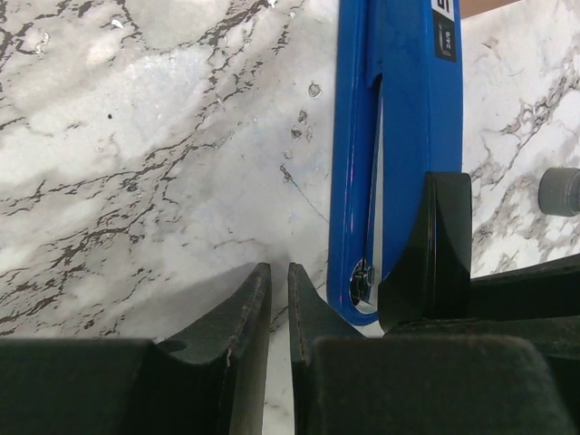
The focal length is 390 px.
Input: Depth of point 53,204 from the viewer?
Output: The image puts point 53,204 at a depth of 4.5 inches.
Input: What's nearer the camera in this picture, point 65,53 or point 176,235?
Output: Of point 65,53 and point 176,235, the shallower in depth is point 65,53.
Input: I'd like the distance from the camera to point 407,319.
Output: Point 407,319 appears at a camera distance of 5.6 inches.
Input: Report the depth value at point 458,208.
Output: Point 458,208 sits 5.3 inches from the camera.
